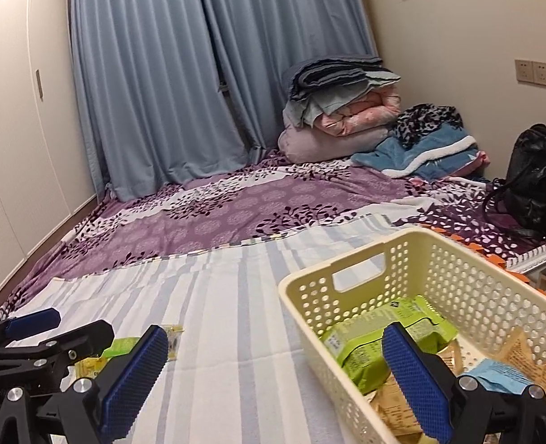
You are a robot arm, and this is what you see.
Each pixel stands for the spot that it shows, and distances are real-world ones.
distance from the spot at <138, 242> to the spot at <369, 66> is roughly 1282 millimeters
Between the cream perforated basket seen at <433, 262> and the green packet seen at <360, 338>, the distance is 128 millimeters.
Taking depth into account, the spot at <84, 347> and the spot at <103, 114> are 1638 millimeters apart.
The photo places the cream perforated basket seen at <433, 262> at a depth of 280 millimeters.
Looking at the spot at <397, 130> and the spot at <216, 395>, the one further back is the spot at <397, 130>.
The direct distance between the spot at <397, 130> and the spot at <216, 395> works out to 1218 millimeters.
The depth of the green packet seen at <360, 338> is 243 millimeters.
